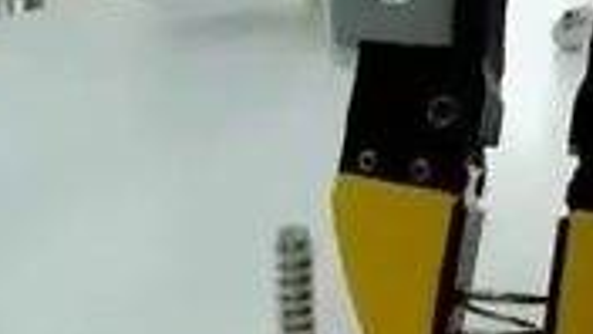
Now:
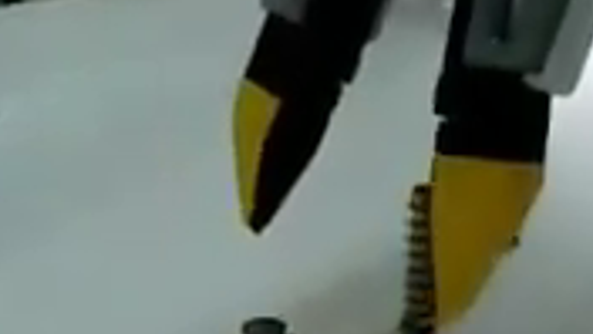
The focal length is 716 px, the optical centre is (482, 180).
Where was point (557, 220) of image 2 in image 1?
hidden
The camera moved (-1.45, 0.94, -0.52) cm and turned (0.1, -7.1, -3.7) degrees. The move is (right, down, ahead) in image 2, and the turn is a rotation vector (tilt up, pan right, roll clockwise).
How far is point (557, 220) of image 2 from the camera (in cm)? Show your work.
Same point in image 1: hidden, so can't triangulate
Estimated depth ~ 36.9 cm
